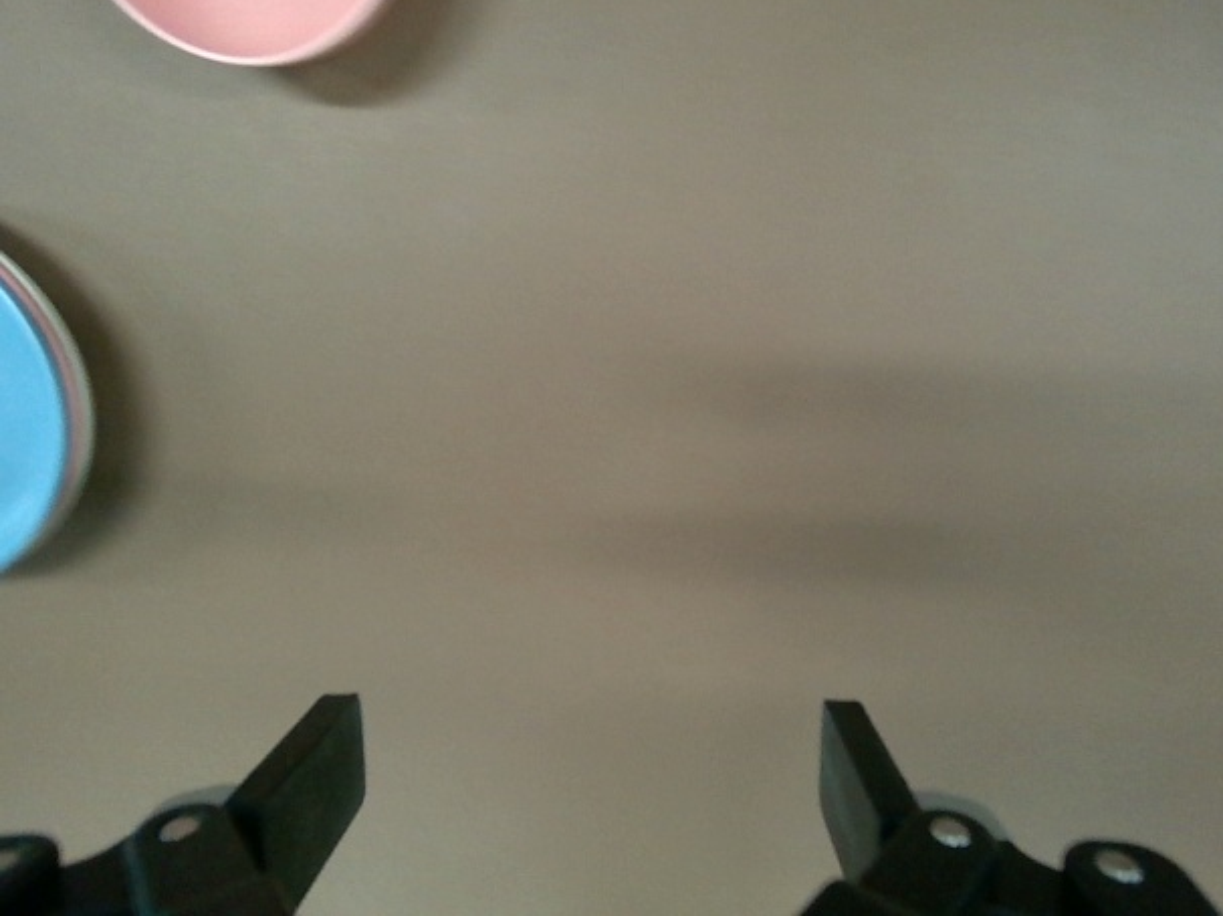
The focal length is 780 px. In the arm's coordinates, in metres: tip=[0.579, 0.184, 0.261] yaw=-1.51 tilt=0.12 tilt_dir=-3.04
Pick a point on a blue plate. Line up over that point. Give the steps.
Blue plate: at (31, 432)
Where the gripper would land: (622, 431)
Gap right in the image ≈ -0.296 m
Gap up in the image ≈ 0.008 m
Image right, in the arm's axes = (cos(yaw), sin(yaw)) = (cos(-1.51), sin(-1.51)) = (0.061, -0.998)
Image up, in the arm's axes = (-sin(yaw), cos(yaw)) = (0.998, 0.061)
Move = gap right × image right + gap up × image up = -0.296 × (0.061, -0.998) + 0.008 × (0.998, 0.061) = (-0.010, 0.296) m
New position = tip + move = (0.579, 0.184) + (-0.010, 0.296) = (0.569, 0.480) m
Length of the move = √((-0.010)² + 0.296²) = 0.296 m
Lined up to begin with (within 0.02 m)? 0.296 ≥ 0.02, so no
